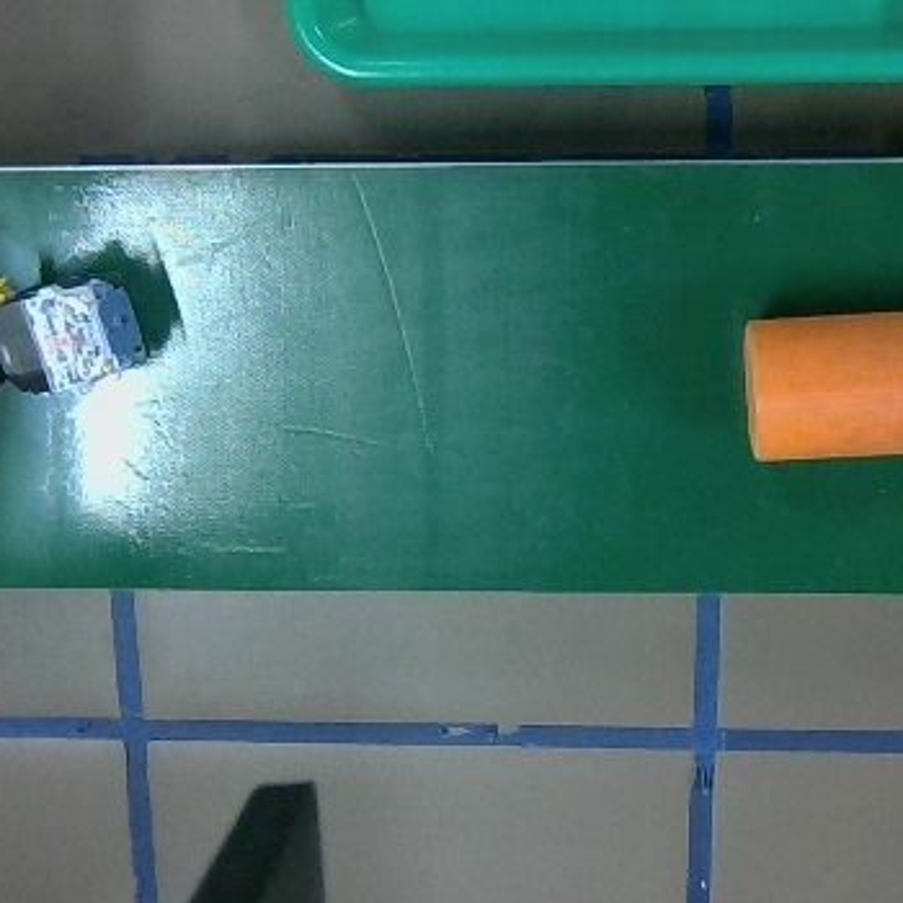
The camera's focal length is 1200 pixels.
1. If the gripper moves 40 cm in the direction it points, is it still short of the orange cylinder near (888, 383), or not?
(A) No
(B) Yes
A
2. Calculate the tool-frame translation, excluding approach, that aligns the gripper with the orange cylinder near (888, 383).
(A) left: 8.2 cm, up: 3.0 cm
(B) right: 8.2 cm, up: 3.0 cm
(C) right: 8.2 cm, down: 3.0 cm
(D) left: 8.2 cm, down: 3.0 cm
B
